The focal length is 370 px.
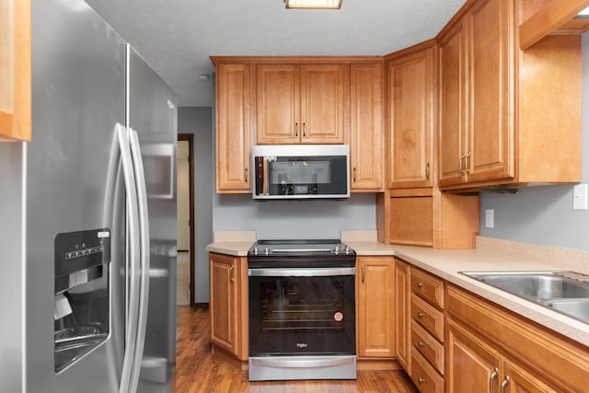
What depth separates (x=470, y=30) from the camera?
84.2 inches

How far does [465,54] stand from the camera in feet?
7.25

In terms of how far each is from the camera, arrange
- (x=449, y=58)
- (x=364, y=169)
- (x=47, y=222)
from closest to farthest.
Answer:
(x=47, y=222) < (x=449, y=58) < (x=364, y=169)

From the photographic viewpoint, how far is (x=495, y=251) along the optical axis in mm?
2385

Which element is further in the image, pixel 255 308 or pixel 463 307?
pixel 255 308

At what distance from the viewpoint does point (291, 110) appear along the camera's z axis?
117 inches

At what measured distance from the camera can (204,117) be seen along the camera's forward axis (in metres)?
4.52

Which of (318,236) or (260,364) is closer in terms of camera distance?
(260,364)

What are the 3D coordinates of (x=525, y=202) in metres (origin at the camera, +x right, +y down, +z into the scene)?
(1.31, 0.04, 2.09)

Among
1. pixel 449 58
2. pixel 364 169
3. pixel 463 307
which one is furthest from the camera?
pixel 364 169

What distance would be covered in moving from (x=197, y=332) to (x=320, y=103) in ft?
7.86

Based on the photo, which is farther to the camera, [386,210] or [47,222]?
[386,210]

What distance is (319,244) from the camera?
10.4ft

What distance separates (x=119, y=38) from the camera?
1049 millimetres

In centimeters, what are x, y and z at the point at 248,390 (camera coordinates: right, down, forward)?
(-30, 128, 245)

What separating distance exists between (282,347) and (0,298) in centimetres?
215

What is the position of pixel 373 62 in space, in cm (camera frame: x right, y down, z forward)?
(63, -108, 298)

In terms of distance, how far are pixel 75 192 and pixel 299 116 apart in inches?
90.5

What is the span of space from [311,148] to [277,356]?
154 cm

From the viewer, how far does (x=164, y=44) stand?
2.71 meters

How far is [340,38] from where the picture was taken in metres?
2.65

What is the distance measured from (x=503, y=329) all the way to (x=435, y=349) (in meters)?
0.73

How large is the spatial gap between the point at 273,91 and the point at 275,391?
2.19 m
